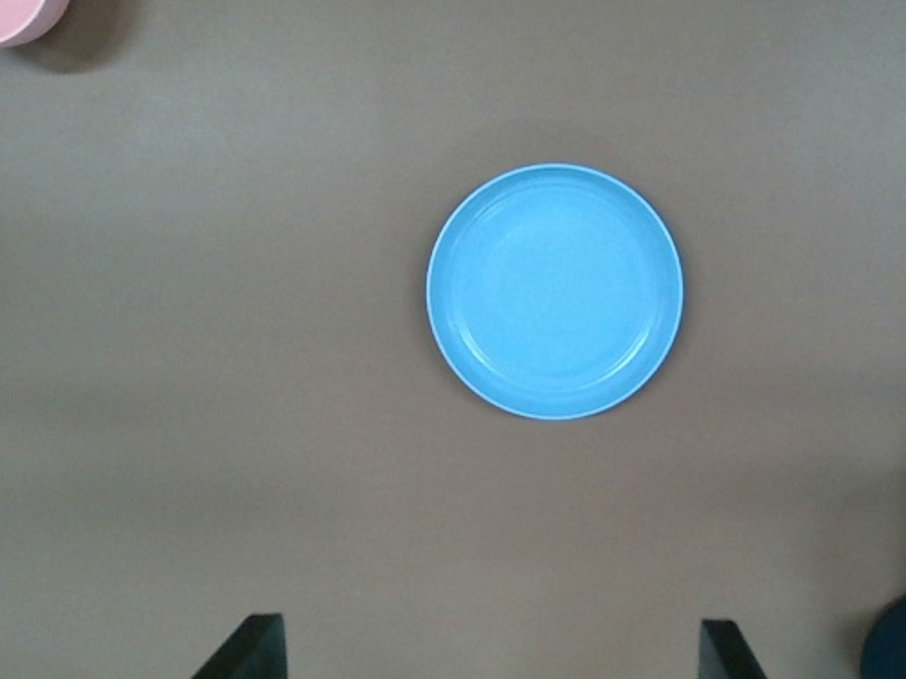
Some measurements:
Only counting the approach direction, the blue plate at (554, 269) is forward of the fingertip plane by 0.40 meters.
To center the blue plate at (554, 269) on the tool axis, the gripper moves 0.02 meters to the right and 0.10 meters up.
